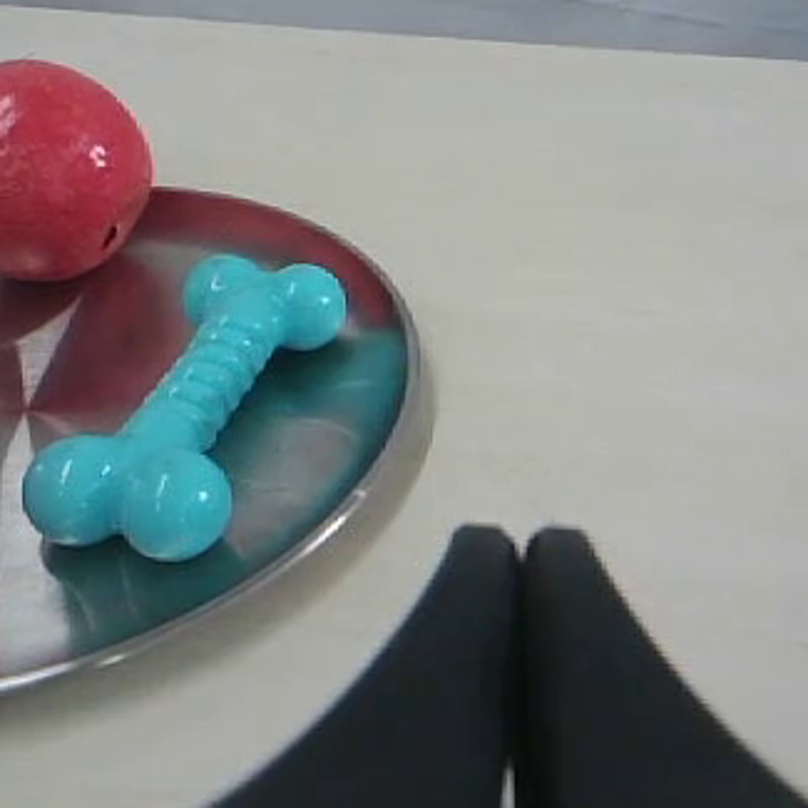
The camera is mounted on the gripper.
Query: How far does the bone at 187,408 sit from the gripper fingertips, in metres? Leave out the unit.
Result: 0.280
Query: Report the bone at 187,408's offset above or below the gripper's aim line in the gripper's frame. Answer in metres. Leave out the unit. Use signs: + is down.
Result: 0.090
